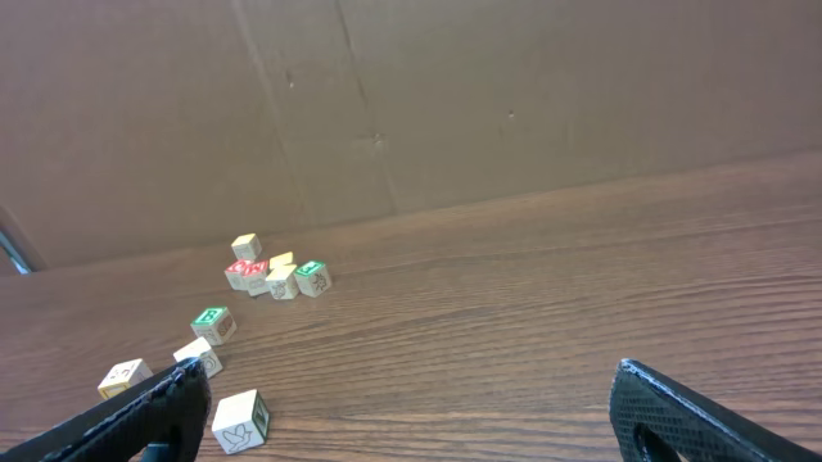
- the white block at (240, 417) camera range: 12.1 in
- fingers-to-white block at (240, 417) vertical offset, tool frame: 7.3 in down
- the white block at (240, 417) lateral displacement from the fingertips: 4.9 in to the left
